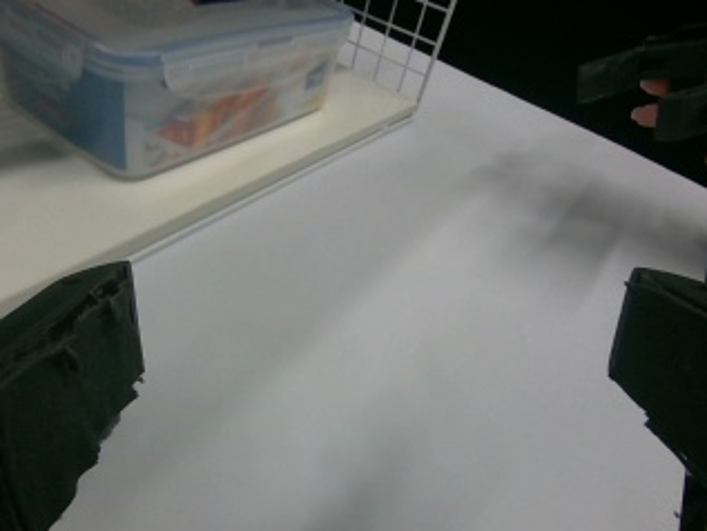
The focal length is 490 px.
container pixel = (168,74)
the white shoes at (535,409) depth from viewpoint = White shoes not found.
